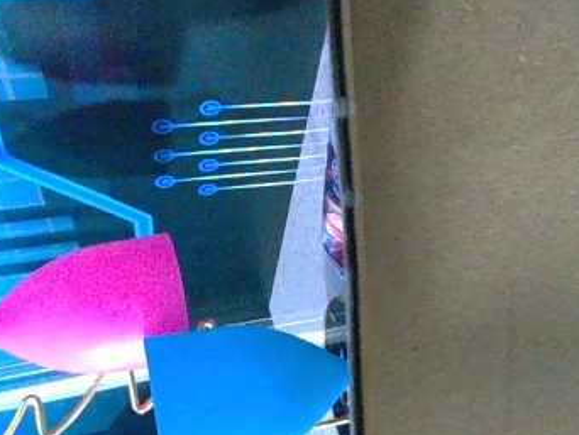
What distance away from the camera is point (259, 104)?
56.5 centimetres

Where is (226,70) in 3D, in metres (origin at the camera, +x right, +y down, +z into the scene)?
(-0.048, -0.113, 0.526)

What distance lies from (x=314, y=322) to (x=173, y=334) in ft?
1.05

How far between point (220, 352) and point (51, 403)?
57.6 centimetres

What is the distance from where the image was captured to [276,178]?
0.66 meters

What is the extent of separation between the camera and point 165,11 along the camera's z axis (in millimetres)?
471

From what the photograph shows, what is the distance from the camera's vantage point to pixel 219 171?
0.63 meters

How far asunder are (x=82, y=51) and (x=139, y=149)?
11.4 cm

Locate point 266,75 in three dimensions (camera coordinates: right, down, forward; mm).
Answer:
(-17, -113, 540)

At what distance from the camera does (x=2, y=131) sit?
529 mm

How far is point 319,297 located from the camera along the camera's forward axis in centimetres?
63.1

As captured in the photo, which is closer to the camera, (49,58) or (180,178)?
(49,58)

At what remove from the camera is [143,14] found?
0.47m

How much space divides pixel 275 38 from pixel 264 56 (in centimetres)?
1.9

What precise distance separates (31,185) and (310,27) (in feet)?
0.90

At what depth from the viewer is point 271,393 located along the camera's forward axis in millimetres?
342

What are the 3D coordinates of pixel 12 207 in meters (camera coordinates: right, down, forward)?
(-0.240, -0.008, 0.603)

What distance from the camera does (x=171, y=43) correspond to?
0.49 meters

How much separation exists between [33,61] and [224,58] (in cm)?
13.3
